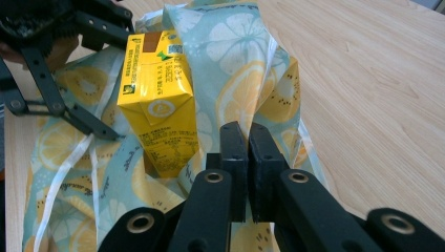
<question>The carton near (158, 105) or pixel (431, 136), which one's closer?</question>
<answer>The carton near (158, 105).</answer>
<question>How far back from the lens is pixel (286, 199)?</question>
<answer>About 64 millimeters.</answer>
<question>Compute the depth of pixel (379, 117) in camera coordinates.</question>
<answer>About 238 millimeters.</answer>
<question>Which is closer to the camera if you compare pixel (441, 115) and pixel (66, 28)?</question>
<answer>Pixel (66, 28).</answer>
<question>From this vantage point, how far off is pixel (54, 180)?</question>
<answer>About 183 millimeters.</answer>
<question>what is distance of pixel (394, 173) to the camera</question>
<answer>About 202 millimeters.</answer>
